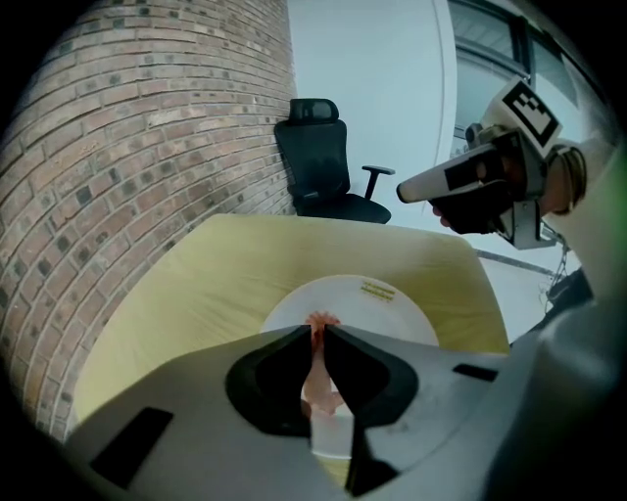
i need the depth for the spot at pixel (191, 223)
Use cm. ~45.6 centimetres
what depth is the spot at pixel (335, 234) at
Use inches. ~9.3 inches
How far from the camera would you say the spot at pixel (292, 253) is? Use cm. ~21.1 centimetres
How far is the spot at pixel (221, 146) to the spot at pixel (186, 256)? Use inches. ~21.3 inches
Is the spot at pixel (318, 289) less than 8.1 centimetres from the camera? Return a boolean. false
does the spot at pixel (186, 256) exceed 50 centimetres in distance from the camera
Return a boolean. false
